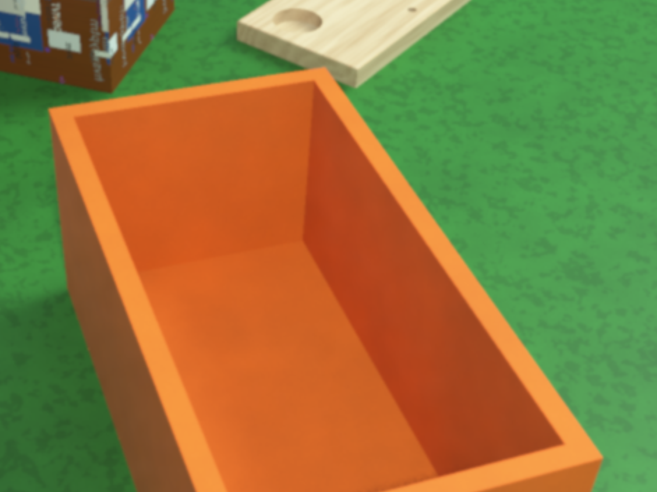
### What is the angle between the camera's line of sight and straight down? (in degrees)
51°

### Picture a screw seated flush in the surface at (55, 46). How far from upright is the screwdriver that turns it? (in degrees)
90°

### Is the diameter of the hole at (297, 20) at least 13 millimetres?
Yes

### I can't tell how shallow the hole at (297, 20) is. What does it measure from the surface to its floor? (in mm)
7 millimetres

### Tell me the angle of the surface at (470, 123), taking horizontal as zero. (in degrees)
0°

